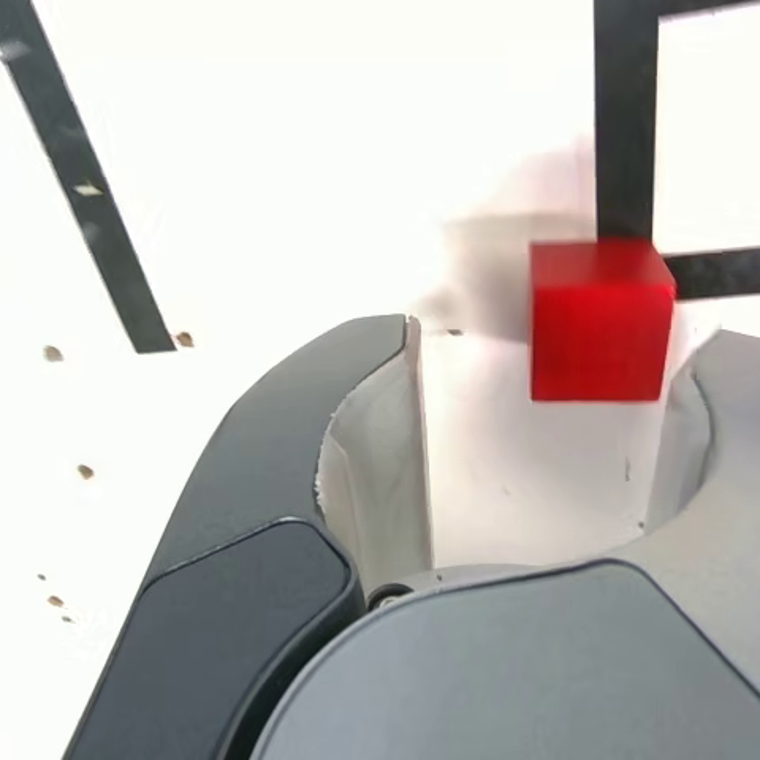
the red cube grip opening: 0.04 meters
distance from camera to the red cube: 0.18 meters
